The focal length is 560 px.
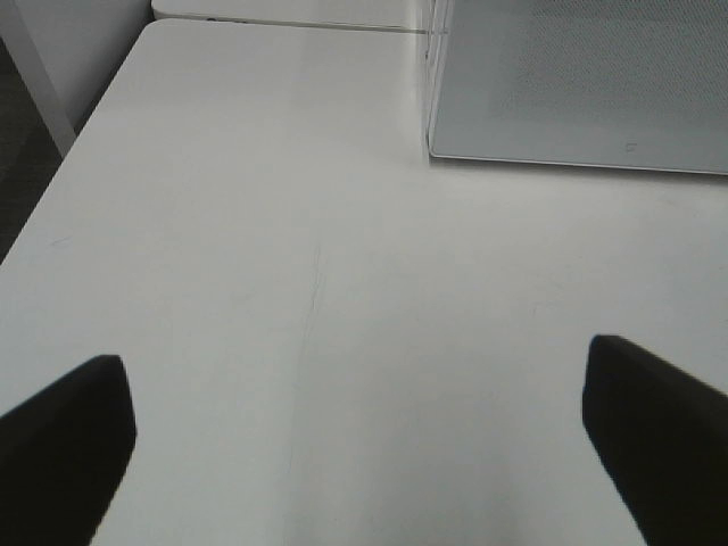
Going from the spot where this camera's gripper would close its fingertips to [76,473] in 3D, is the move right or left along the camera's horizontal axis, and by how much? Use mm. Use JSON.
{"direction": "left", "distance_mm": 50}

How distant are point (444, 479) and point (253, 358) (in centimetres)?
15.8

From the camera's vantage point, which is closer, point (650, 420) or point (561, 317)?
point (650, 420)

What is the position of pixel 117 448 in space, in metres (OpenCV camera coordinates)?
(-0.049, 0.040, 0.113)

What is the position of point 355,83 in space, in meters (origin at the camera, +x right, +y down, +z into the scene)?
(-0.008, -0.191, 0.654)

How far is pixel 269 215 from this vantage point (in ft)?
1.681

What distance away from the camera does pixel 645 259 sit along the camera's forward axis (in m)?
0.473

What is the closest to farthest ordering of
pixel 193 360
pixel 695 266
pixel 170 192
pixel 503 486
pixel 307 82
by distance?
pixel 503 486 < pixel 193 360 < pixel 695 266 < pixel 170 192 < pixel 307 82

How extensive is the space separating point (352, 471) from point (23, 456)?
0.987ft

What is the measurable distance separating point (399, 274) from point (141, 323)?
0.678 feet

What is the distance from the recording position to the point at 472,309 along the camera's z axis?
1.453ft

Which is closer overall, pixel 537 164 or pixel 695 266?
pixel 695 266

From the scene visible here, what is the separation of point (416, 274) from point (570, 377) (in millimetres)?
140

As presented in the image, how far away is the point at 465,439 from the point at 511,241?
185mm

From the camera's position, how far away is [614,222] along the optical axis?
501 mm

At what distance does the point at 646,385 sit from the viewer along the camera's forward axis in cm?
9.8

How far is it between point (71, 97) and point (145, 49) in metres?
0.133

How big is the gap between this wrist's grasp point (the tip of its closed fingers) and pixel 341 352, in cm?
30.1

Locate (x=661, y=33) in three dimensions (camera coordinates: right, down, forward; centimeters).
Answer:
(22.8, -16.4, 43.2)

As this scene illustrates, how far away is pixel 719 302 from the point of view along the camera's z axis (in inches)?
17.49

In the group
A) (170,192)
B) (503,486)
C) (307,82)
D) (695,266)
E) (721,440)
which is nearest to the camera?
(721,440)

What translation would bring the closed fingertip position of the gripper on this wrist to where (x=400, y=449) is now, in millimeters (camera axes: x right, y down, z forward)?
(26, 101, 249)

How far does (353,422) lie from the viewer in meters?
0.382

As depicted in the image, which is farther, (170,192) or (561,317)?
(170,192)

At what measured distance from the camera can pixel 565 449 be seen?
1.214 feet

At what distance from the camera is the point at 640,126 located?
1.632ft

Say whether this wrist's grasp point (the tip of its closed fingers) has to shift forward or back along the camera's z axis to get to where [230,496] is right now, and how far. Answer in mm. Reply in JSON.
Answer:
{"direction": "forward", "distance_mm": 230}
